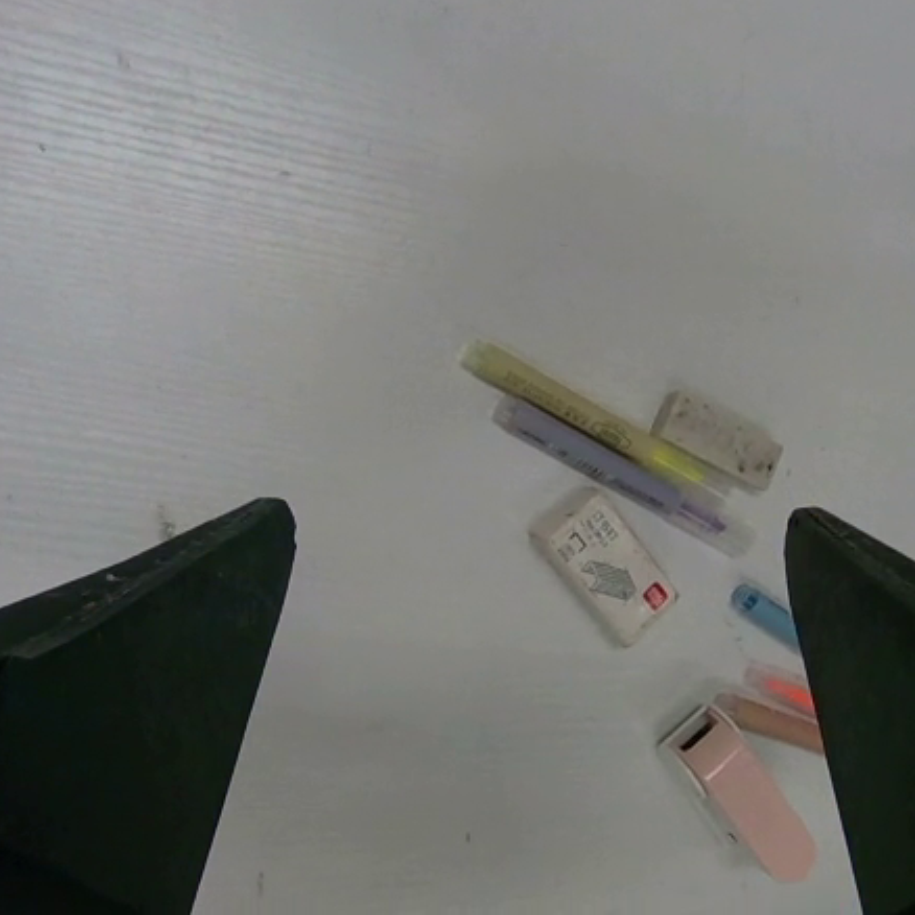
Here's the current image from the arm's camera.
[request] Someone sees this photo reflected in a mirror. Which half, left or right, should they look at to find the blue-tipped pen at <761, 613>?
[reply] left
[request] Which side of centre, left or right, is the only one the orange pen at <782, 698> is present in?
[reply] right
[request] To lose sight of the small grey eraser at <715, 439> as quickly as possible by panning, which way should the camera go, left or right?
[reply] left
[request] Which way does the lilac pen at <625, 481> slide in the picture if it's pulled toward the orange pen at <782, 698>, left or right?
[reply] right
[request] If the image gets a direction arrow showing which way the gripper must move to reach the small grey eraser at <715, 439>, does it point right or left?
[reply] right
